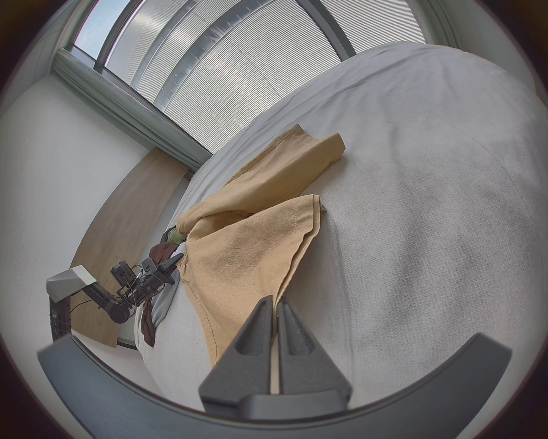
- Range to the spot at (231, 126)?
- 111 cm
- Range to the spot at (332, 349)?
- 10 cm
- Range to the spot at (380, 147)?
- 16 cm
